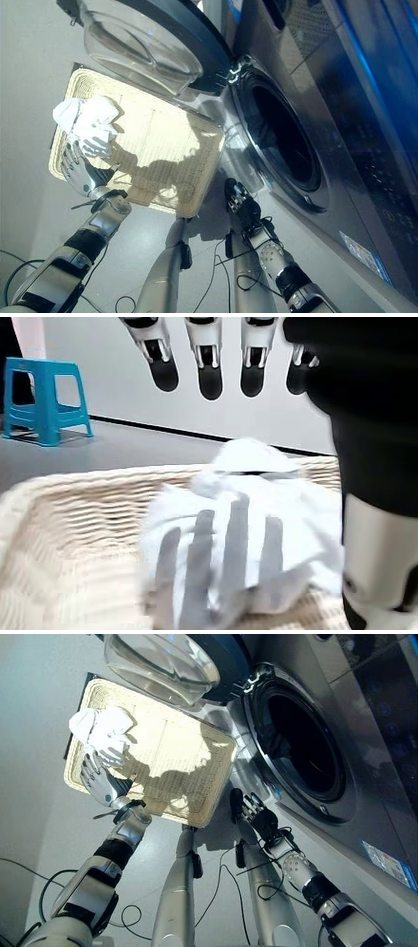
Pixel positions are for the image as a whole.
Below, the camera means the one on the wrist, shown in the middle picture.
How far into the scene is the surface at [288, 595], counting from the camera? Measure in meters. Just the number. 0.176
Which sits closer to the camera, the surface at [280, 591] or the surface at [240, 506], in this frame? surface at [280, 591]
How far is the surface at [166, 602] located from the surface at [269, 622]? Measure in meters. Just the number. 0.077
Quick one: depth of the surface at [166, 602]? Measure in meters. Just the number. 0.163
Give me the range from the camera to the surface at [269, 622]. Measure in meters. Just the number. 0.197
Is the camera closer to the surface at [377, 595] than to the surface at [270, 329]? yes
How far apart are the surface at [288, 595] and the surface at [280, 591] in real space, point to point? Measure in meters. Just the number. 0.008
